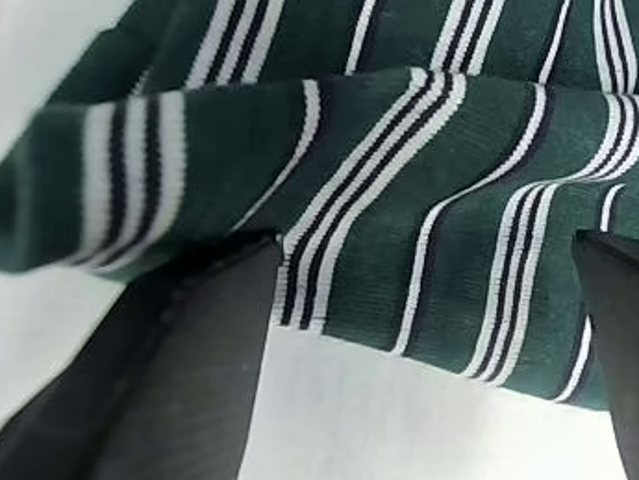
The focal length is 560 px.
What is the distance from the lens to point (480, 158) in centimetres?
11.3

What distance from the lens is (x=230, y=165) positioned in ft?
0.294

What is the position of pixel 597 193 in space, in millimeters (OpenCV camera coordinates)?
(66, -11, 125)

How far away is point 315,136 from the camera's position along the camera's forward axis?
0.099 meters

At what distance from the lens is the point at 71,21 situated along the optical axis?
110 millimetres

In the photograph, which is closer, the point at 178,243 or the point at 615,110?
the point at 178,243

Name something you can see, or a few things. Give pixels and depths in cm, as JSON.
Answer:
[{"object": "striped hem", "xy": [425, 158], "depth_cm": 10.9}]

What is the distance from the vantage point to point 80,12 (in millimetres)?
111

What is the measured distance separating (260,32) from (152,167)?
0.040 metres

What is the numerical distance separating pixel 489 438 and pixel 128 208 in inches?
4.31

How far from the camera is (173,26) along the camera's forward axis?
106 mm

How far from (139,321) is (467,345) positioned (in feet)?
0.235

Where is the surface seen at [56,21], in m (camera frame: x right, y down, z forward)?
(-0.047, -0.039, 0.110)

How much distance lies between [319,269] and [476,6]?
0.221ft

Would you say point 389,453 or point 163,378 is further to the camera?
point 389,453

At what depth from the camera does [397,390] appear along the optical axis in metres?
0.136

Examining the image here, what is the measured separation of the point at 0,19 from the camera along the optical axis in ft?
0.361

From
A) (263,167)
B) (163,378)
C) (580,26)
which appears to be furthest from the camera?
(580,26)
